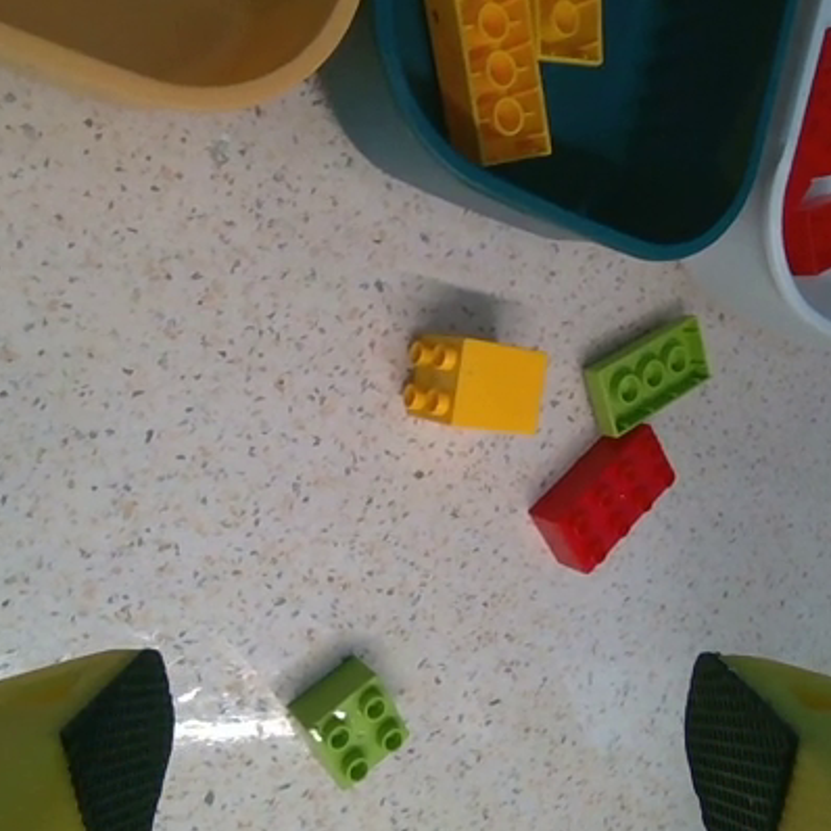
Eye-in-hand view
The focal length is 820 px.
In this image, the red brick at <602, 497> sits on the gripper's right.
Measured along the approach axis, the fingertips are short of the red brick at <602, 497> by 0.217 m.
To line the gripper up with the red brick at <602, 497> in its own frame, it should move 0.072 m to the right and 0.119 m down.
